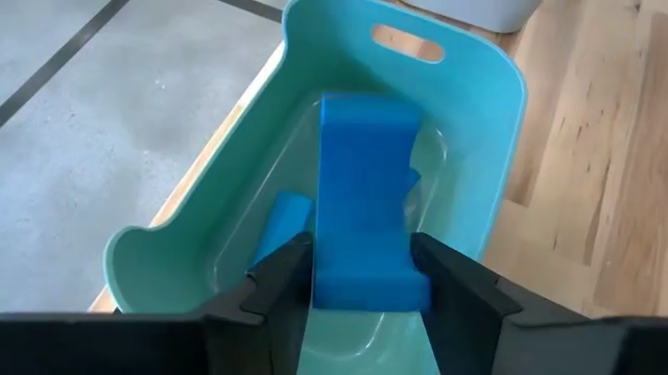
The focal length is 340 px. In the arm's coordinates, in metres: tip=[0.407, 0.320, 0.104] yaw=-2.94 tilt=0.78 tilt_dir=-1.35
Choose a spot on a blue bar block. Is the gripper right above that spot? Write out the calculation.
Blue bar block: pixel (365, 188)
Where the gripper would land: (367, 249)
Offset right in the image ≈ -0.001 m
Offset up in the image ≈ 0.015 m
Image right, in the arm's axes = (cos(yaw), sin(yaw)) = (cos(-2.94), sin(-2.94)) = (-0.980, -0.200)
Image up, in the arm's axes = (-sin(yaw), cos(yaw)) = (0.200, -0.980)
Move = offset right × image right + offset up × image up = -0.001 × (-0.980, -0.200) + 0.015 × (0.200, -0.980) = (0.004, -0.014) m
New position = tip + move = (0.407, 0.320) + (0.004, -0.014) = (0.411, 0.306) m
Distance to move = √(0.004² + (-0.014)²) = 0.015 m
Lined up (within 0.02 m)? 0.015 < 0.02, so yes
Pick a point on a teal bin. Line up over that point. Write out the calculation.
Teal bin: pixel (480, 116)
Where the gripper would land: (367, 249)
Offset right in the image ≈ 0.075 m
Offset up in the image ≈ 0.097 m
Image right, in the arm's axes = (cos(yaw), sin(yaw)) = (cos(-2.94), sin(-2.94)) = (-0.980, -0.200)
Image up, in the arm's axes = (-sin(yaw), cos(yaw)) = (0.200, -0.980)
Move = offset right × image right + offset up × image up = 0.075 × (-0.980, -0.200) + 0.097 × (0.200, -0.980) = (-0.054, -0.110) m
New position = tip + move = (0.407, 0.320) + (-0.054, -0.110) = (0.353, 0.210) m
Distance to move = √((-0.054)² + (-0.110)²) = 0.123 m
Lined up to begin with (within 0.02 m)? 0.123 ≥ 0.02, so no
